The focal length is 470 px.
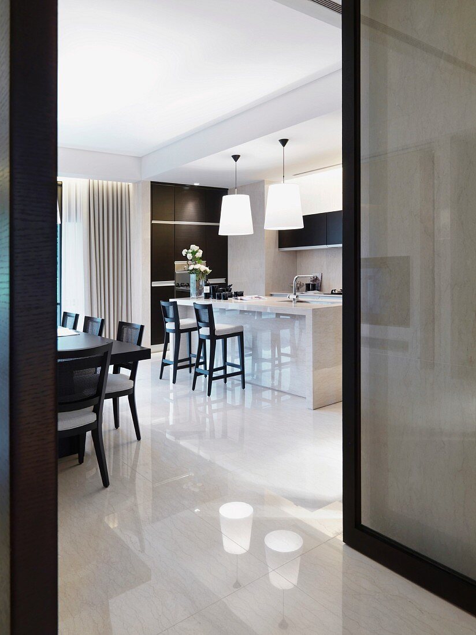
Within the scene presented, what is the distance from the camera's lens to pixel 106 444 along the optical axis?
3.39 meters

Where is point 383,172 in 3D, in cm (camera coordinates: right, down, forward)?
(61, -60, 196)

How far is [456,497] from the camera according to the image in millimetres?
1780

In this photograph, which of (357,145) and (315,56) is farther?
(315,56)

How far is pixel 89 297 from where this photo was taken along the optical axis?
689cm

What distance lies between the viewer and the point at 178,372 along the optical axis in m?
5.82

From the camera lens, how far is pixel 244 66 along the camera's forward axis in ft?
12.8

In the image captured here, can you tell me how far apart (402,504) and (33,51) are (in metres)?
1.98

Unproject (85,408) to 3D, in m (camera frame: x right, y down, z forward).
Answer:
(-0.87, 0.52, 2.70)

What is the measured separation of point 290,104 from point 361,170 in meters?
2.81

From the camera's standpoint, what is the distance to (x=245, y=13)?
3119 millimetres

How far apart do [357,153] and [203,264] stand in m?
5.59

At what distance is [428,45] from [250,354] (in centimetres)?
379

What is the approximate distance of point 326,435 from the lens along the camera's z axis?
3557mm

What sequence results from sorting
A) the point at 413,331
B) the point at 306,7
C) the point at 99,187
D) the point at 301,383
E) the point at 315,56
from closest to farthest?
the point at 413,331 → the point at 306,7 → the point at 315,56 → the point at 301,383 → the point at 99,187

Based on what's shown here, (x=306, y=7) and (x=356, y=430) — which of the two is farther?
(x=306, y=7)

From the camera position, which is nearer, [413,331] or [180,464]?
[413,331]

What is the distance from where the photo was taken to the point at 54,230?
3.28ft

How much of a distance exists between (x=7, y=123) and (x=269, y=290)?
6265 millimetres

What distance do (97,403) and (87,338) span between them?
93 cm

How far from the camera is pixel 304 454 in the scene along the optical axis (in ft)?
10.5

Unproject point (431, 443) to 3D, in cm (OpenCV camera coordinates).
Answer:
(75, 49, 184)

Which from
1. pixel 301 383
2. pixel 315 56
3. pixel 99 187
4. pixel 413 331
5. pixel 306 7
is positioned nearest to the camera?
pixel 413 331
